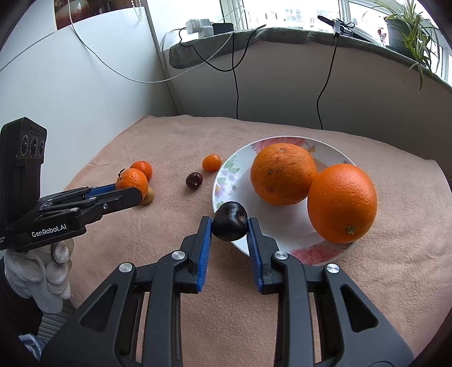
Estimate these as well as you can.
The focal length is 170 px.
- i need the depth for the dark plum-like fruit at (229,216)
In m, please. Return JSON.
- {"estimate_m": 0.110}
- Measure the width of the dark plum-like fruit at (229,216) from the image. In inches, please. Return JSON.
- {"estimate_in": 0.9}
